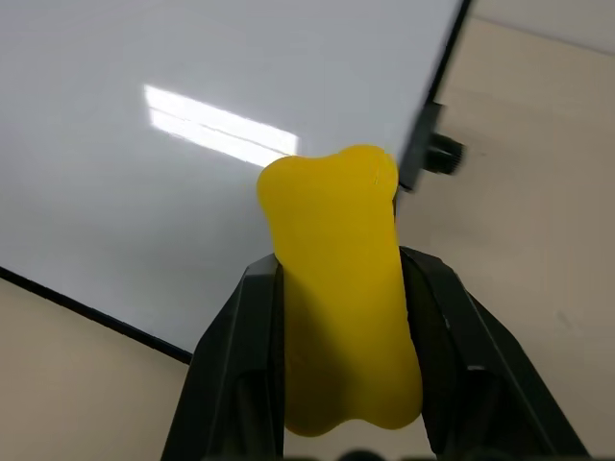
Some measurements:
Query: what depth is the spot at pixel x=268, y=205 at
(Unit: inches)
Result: Around 3.7in.
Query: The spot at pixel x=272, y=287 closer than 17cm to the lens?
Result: Yes
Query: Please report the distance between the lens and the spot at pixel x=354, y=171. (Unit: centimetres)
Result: Maybe 9.2cm.
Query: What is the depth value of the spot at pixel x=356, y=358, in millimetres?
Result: The camera is 82mm from the spot at pixel x=356, y=358.
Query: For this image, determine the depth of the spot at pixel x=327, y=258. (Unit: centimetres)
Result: Roughly 8.6cm.
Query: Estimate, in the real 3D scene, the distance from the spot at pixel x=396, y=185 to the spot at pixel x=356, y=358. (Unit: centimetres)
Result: Somewhere around 4.2cm.
